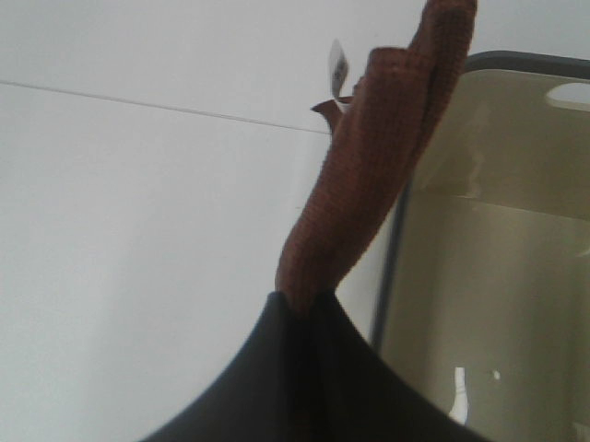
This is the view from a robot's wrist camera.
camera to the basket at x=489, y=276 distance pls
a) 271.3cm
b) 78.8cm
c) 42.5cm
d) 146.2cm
c) 42.5cm
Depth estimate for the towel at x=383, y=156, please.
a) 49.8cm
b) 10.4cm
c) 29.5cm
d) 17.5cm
b) 10.4cm
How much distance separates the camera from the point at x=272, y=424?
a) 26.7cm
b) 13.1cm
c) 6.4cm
c) 6.4cm
